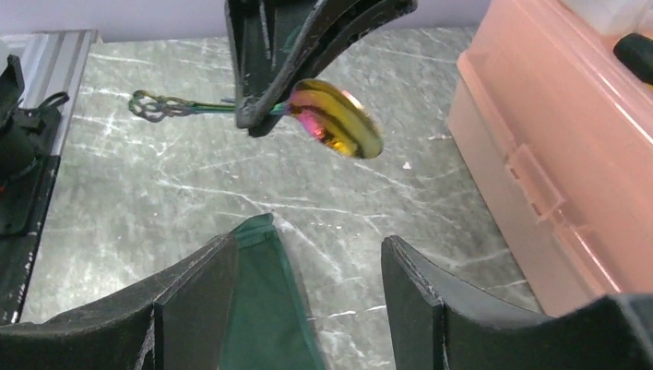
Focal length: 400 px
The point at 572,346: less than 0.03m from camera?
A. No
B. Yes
A
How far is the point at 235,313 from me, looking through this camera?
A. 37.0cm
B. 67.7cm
A
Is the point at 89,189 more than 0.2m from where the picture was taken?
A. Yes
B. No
A
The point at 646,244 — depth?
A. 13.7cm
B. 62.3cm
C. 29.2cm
C
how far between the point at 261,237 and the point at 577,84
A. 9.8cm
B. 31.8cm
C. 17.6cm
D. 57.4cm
B
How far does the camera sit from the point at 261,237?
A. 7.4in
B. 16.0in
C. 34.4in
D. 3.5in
B
